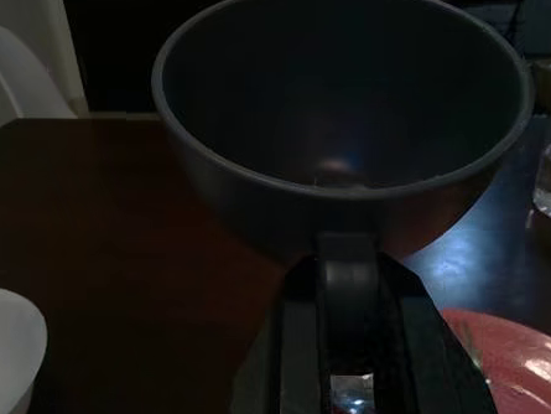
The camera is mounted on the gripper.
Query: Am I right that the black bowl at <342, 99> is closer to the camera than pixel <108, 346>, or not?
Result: yep
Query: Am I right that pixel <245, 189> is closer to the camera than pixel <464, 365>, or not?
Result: nope
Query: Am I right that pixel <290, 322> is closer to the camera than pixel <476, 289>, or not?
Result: yep
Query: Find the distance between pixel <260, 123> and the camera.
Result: 16.9cm
